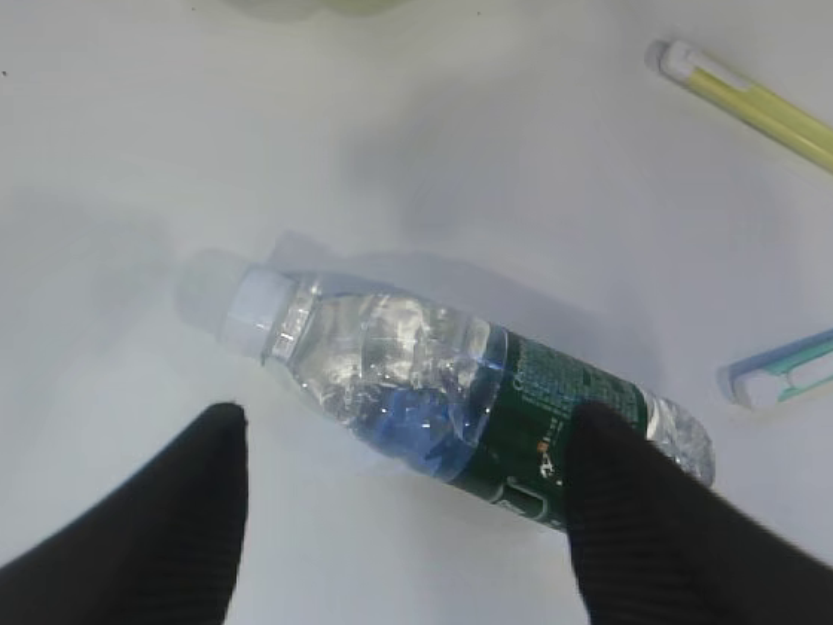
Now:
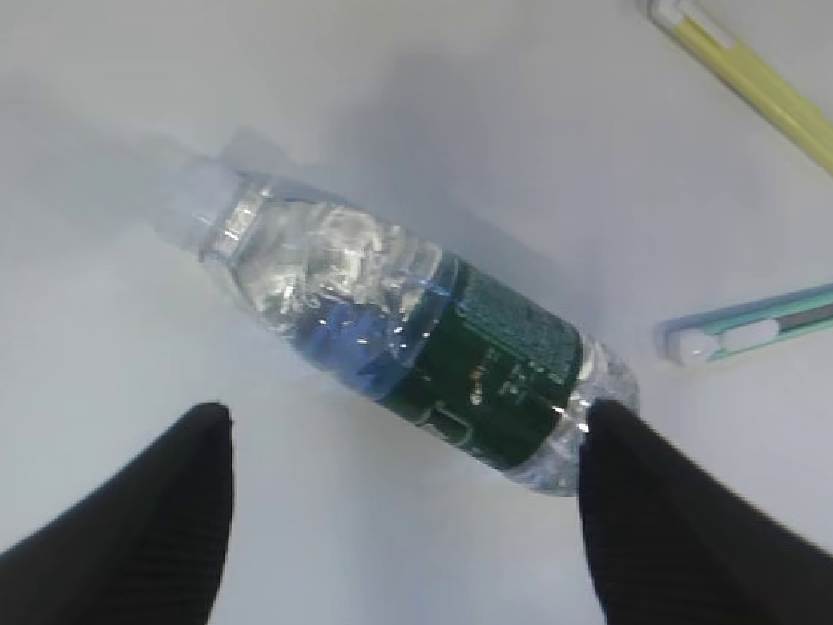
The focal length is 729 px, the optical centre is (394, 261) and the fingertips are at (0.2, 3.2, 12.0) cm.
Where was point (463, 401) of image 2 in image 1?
[534, 474]
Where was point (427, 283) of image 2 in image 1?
[480, 359]
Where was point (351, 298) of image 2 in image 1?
[409, 384]
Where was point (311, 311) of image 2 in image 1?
[372, 402]
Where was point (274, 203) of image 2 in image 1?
[324, 300]
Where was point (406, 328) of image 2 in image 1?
[466, 407]
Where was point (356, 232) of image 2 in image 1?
[405, 321]
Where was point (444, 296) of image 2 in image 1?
[498, 371]
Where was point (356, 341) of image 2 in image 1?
[419, 426]
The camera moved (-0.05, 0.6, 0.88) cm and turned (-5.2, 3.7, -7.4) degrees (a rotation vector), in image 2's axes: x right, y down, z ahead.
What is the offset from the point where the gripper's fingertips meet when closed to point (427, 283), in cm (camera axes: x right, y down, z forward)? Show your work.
Match in image 1: (480, 359)
Lens distortion: small
Without the rotation = (480, 359) rotated by (5.2, -3.7, 7.4) degrees = (423, 299)
Parallax in y = 299 − 283 = 16 px
Pixels from centre = 299 − 261 = 38 px
Depth = (focal length × move down − pixels from centre × move ahead) ÷ parallax = (729 × 0.6 − 38 × 0.88) ÷ 16 = (437.4 − 33.44) ÷ 16 = 403.96 ÷ 16 = 25.2 cm
Right of the camera = (x − centre x) × depth ÷ focal length = (427 − 394) × 25.2 ÷ 729 = 1.1 cm
Down from the camera = (y − centre y) × depth ÷ focal length = (283 − 261) × 25.2 ÷ 729 = 0.8 cm
From the fingertips = (right, down, depth) − fingertips = (1.1, 0.8, 25.2) − (0.2, 3.2, 12.0) = (0.9, -2.4, 13.2) cm
If I closed now, would that point be between the fingertips? no
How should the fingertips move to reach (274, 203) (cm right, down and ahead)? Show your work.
Match in image 1: (324, 300)
Lens distortion: small
Without the rotation = (324, 300) rotated by (5.2, -3.7, 7.4) degrees = (276, 222)
Parallax in y = 222 − 203 = 19 px
Pixels from centre = 222 − 261 = -39 px
Depth = (focal length × move down − pixels from centre × move ahead) ÷ parallax = (729 × 0.6 − (-39) × 0.88) ÷ 19 = (437.4 − (-34.32)) ÷ 19 = 471.72 ÷ 19 = 24.8 cm
Right of the camera = (x − centre x) × depth ÷ focal length = (274 − 394) × 24.8 ÷ 729 = -4.1 cm
Down from the camera = (y − centre y) × depth ÷ focal length = (203 − 261) × 24.8 ÷ 729 = -2.0 cm
From the fingertips = (right, down, depth) − fingertips = (-4.1, -2.0, 24.8) − (0.2, 3.2, 12.0) = (-4.3, -5.2, 12.8) cm
If I closed now, would that point be between the fingertips? no
